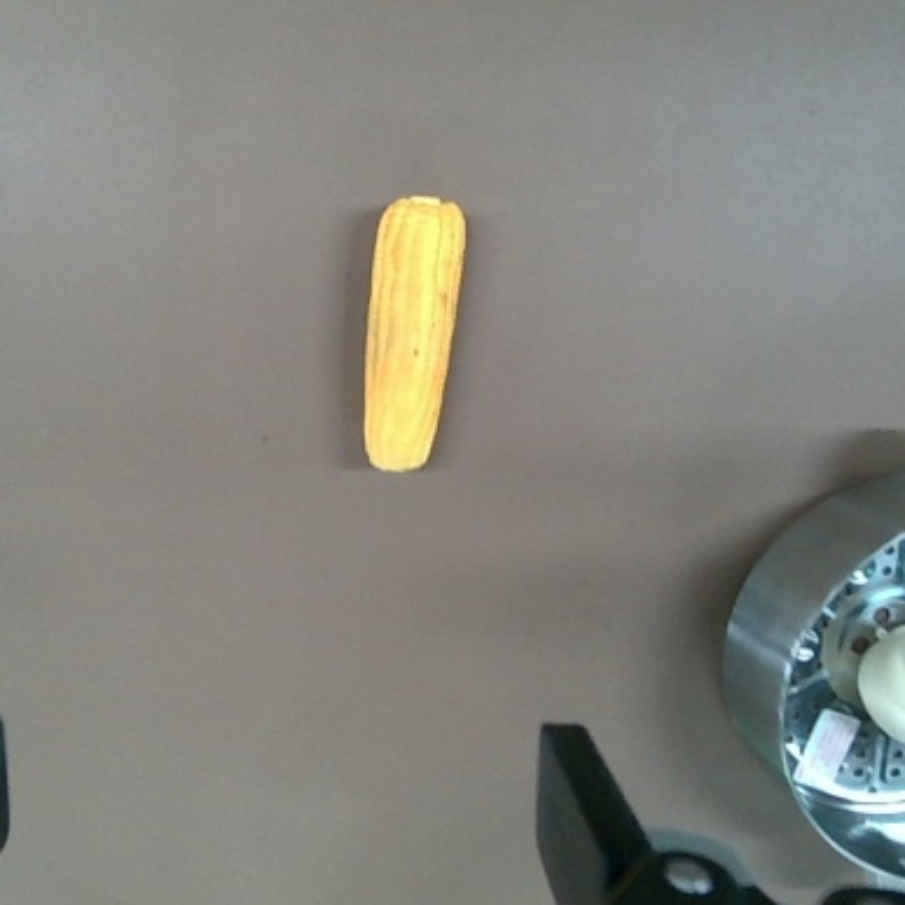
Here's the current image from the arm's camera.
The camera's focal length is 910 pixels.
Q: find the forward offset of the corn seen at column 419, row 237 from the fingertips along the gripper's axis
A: 13.7 inches
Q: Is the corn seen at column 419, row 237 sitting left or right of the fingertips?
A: right
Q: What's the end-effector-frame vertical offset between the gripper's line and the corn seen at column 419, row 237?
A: up: 4.6 inches
